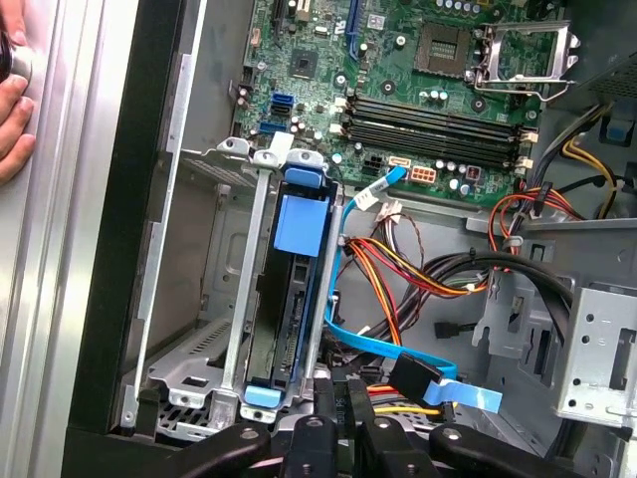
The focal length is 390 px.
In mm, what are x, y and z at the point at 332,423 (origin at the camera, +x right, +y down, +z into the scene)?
(4, 52, 113)

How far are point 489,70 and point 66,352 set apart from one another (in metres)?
0.437

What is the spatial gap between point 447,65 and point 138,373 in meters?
0.312

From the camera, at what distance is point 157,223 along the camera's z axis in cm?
17.8

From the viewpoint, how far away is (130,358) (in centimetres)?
17.9

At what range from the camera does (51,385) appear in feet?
1.154

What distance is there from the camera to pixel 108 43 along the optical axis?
343mm

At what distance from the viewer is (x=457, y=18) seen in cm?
32.0

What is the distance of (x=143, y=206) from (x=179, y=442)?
108mm

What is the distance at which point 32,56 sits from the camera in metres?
0.345

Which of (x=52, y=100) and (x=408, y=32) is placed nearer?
(x=408, y=32)

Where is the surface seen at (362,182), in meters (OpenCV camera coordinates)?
(0.036, -0.051, 0.326)

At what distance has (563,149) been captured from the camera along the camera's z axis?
0.970ft

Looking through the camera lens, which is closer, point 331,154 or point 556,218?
point 556,218

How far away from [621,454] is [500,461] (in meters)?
0.141

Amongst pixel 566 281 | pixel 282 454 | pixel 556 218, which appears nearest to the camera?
pixel 282 454

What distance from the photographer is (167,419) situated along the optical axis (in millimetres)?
183
